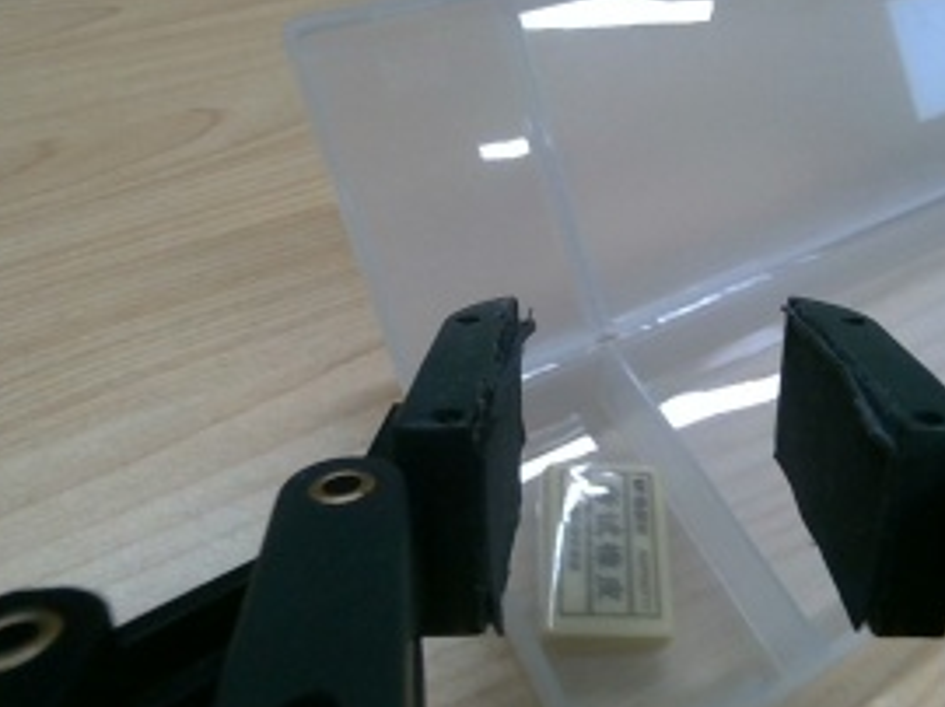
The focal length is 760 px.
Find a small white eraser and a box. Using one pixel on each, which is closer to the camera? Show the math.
Small white eraser: pixel (607, 547), depth ≈ 14.3 cm
Box: pixel (663, 145), depth ≈ 16.5 cm
Compare the depths: 14.3 < 16.5
Answer: small white eraser
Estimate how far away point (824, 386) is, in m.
0.089
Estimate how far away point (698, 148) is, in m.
0.169
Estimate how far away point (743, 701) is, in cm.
13.6
